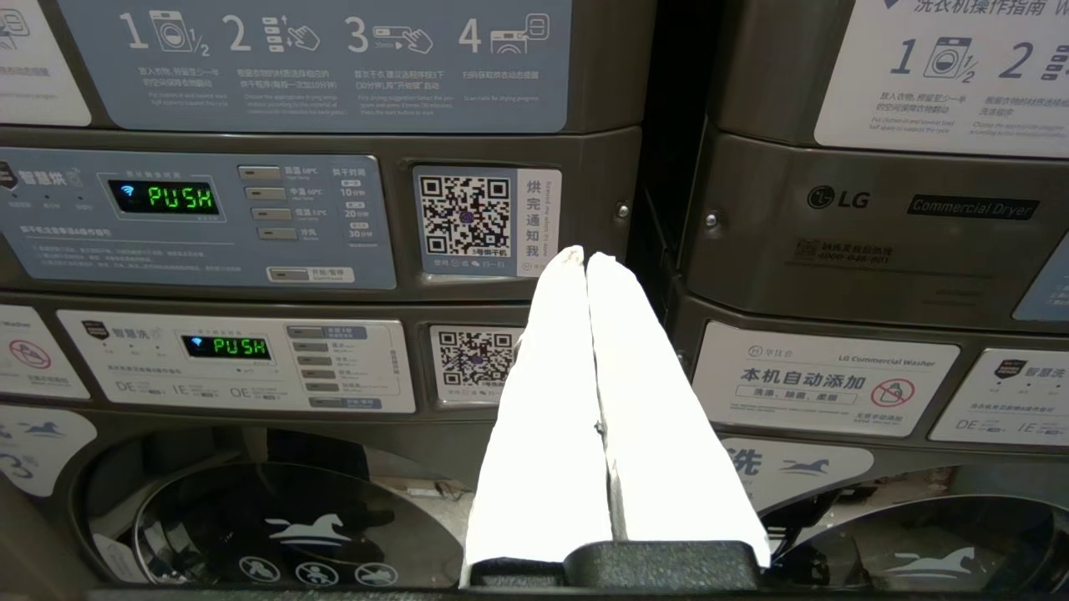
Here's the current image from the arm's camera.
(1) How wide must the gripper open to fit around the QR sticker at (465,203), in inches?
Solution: 2.4 inches or so.
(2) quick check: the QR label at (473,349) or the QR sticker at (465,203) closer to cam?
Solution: The QR sticker is closest.
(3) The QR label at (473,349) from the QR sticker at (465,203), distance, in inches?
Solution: The distance is about 5.3 inches.
